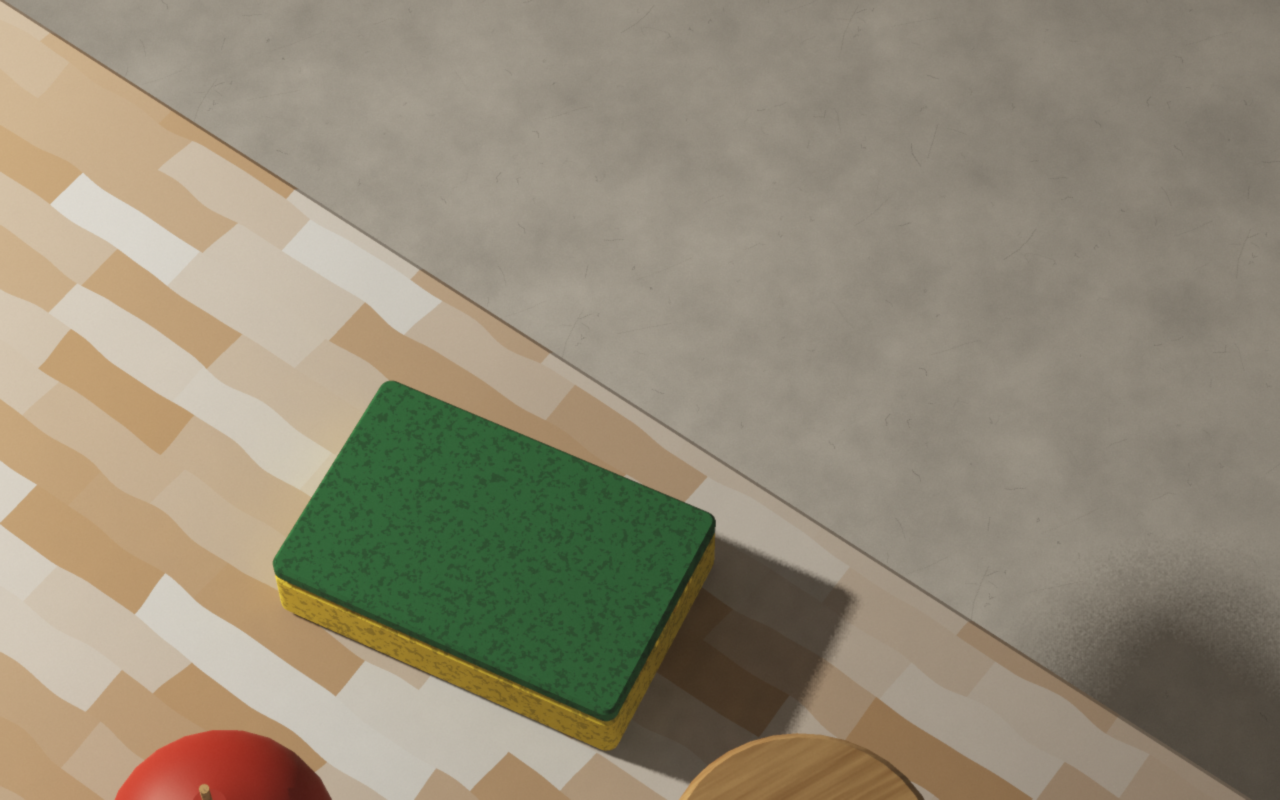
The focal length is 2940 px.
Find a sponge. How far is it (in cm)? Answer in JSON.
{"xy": [497, 563], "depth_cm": 81.7}
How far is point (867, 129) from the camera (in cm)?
182.4
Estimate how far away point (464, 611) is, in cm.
80.9
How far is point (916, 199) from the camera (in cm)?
179.7
